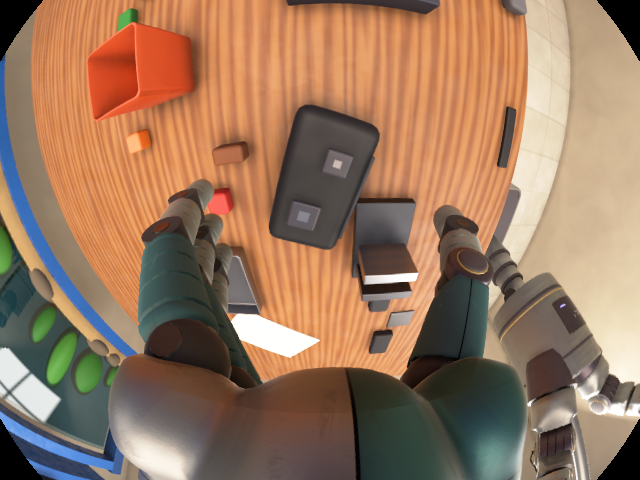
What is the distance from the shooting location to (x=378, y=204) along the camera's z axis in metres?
0.35

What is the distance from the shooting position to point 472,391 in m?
0.04

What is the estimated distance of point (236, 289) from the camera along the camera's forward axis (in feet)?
1.62

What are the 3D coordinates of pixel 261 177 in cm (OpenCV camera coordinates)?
(-9.5, -10.1, 33.9)

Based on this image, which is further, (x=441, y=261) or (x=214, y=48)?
(x=214, y=48)

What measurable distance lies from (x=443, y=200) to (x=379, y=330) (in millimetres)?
424

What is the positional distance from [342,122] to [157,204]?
15.07 inches

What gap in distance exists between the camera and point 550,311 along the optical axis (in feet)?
1.36

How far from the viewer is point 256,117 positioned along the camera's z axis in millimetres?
282

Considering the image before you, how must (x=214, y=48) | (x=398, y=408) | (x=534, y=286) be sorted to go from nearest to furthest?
(x=398, y=408) < (x=214, y=48) < (x=534, y=286)

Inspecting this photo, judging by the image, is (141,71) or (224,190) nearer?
(141,71)

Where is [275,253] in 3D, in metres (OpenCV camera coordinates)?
(-0.088, 0.027, 0.432)

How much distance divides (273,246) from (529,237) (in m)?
2.19

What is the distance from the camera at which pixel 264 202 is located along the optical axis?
366 mm

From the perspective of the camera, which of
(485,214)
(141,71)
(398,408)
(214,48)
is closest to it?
(398,408)

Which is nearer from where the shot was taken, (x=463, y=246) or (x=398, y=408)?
(x=398, y=408)

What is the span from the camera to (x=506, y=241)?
138.0cm

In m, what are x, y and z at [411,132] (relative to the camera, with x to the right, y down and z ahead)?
(0.141, -0.165, 0.292)

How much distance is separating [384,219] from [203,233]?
285 millimetres

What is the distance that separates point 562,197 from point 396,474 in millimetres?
2145

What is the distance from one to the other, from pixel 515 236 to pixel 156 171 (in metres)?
2.21

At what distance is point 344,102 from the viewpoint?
271 mm

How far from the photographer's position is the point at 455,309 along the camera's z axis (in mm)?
91
